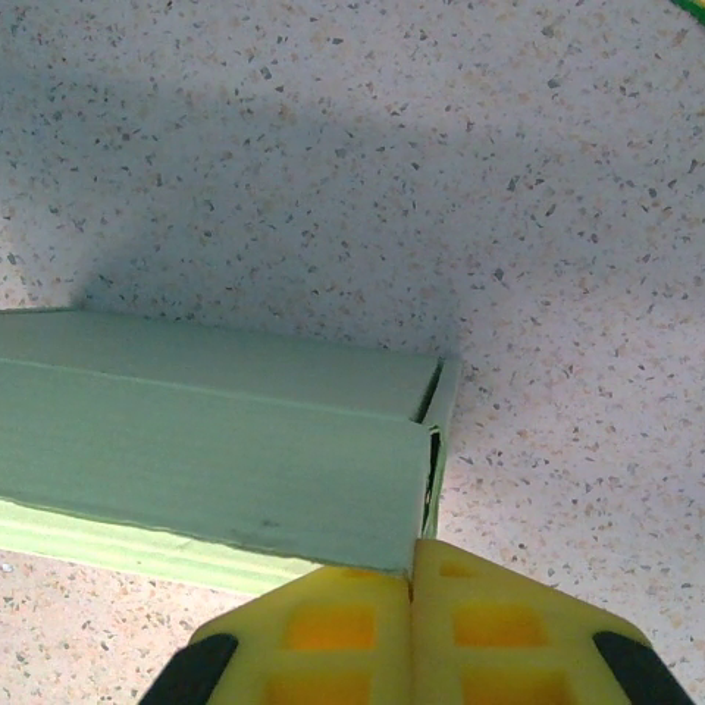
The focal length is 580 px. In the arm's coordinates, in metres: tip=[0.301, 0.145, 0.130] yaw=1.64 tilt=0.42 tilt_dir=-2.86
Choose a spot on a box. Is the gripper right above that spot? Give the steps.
Box: pixel (237, 461)
Going straight down, the gripper lands at: (442, 437)
Gap right in the image ≈ -0.029 m
Gap up in the image ≈ 0.018 m, ignoring height (the point only appears below the landing spot because of the viewpoint)
Image right, in the arm's axes = (cos(yaw), sin(yaw)) = (cos(1.64), sin(1.64)) = (-0.069, 0.998)
Image up, in the arm's axes = (-sin(yaw), cos(yaw)) = (-0.998, -0.069)
Move = gap right * image right + gap up * image up = -0.029 * (-0.069, 0.998) + 0.018 * (-0.998, -0.069) = (-0.016, -0.030) m
Target = tip + move = (0.301, 0.145) + (-0.016, -0.030) = (0.285, 0.115) m
Distance to move = sqrt((-0.016)^2 + (-0.030)^2) = 0.034 m
Lined up (within 0.02 m)? 0.034 >= 0.02, so no
